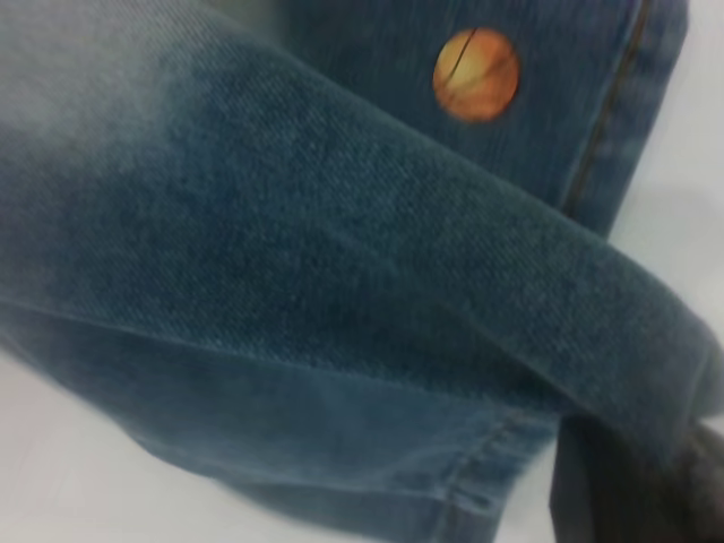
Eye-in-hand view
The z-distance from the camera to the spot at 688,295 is 25.5cm.
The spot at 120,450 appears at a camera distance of 27.1cm.
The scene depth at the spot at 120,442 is 27.0cm.
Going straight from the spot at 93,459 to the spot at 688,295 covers 23.4cm.
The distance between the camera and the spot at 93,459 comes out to 27.2cm.
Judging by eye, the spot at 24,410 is 27.3cm from the camera.
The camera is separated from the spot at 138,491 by 27.1cm.
